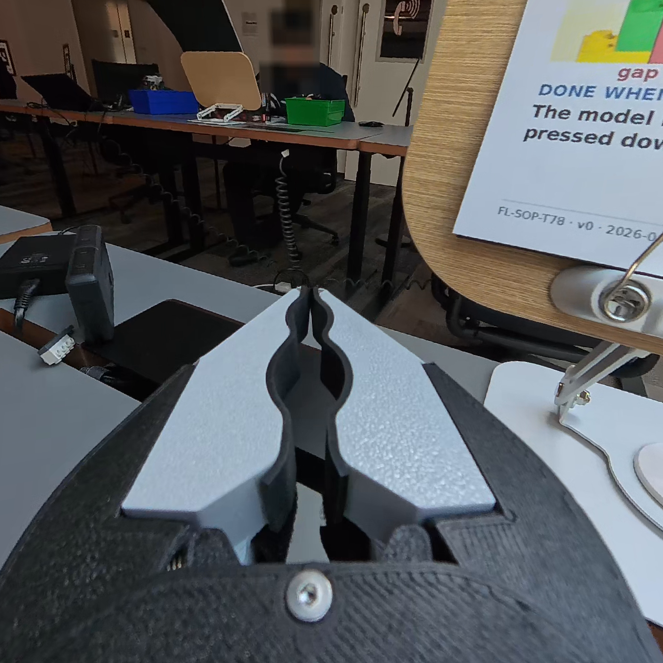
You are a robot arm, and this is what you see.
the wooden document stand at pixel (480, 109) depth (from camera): 0.134 m
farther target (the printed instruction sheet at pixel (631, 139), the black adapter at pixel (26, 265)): the black adapter
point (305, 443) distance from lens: 0.239 m
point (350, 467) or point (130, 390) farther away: point (130, 390)
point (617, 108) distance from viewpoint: 0.116 m
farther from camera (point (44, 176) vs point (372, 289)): point (44, 176)
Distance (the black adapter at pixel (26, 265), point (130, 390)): 0.190 m
